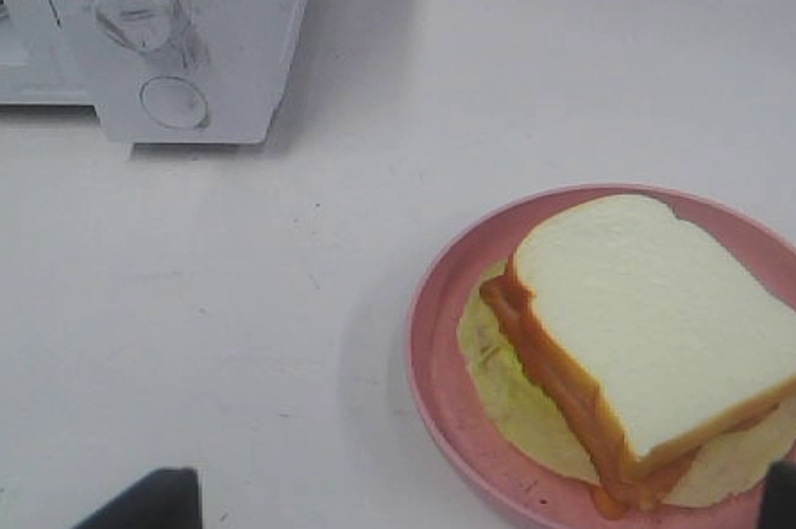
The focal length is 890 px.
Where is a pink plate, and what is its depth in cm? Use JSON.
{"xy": [553, 503], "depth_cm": 38.2}
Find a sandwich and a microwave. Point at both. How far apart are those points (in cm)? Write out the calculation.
Sandwich: at (664, 354), depth ~ 37.5 cm
Microwave: at (143, 11), depth ~ 44.0 cm
Difference in the image plane ~ 29.2 cm
Depth difference = 44.0 - 37.5 = 6.5 cm
Distance = sqrt(difference in the image plane**2 + depth difference**2) = sqrt(29.2**2 + 6.5**2) = 29.9 cm
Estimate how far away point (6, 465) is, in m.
0.404
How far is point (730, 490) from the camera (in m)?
0.375
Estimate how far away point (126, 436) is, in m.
0.413
